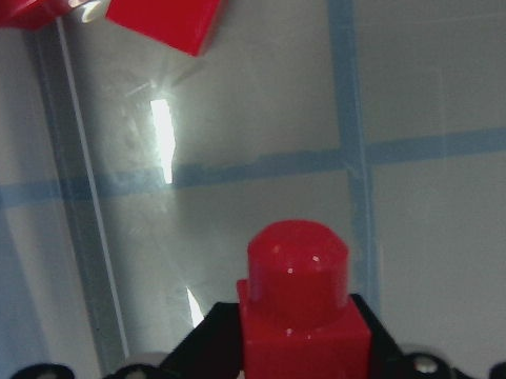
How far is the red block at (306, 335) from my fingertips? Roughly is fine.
4 cm.
